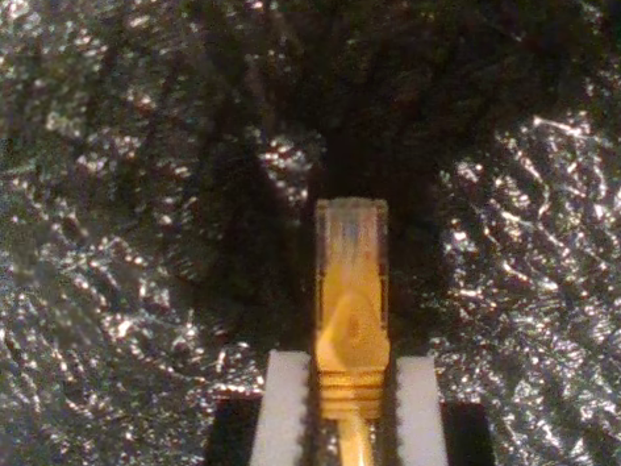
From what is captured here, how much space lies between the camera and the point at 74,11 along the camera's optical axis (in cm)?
12.3

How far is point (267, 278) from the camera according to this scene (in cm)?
14.3

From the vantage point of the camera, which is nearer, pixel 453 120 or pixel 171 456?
pixel 453 120

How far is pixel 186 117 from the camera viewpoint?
0.13m

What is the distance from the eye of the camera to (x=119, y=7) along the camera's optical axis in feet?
0.40

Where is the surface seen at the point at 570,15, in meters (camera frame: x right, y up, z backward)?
(0.041, 0.034, -0.122)

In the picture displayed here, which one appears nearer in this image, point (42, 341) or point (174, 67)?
point (174, 67)

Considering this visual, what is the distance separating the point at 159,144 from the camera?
13.2cm

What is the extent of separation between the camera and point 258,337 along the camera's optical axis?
0.485 ft

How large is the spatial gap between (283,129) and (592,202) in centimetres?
5.4

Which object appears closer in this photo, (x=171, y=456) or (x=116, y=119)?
(x=116, y=119)

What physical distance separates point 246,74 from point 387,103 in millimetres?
23

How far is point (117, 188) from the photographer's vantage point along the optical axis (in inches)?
5.33

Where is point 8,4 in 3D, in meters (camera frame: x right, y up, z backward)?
(-0.045, 0.034, -0.123)

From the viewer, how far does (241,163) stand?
133mm

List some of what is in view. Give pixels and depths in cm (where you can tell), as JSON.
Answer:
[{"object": "cable", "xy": [350, 321]}, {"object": "black mat", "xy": [88, 149], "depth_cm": 13.2}]

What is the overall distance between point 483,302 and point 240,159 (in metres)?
0.05

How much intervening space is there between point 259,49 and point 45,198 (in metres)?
0.04
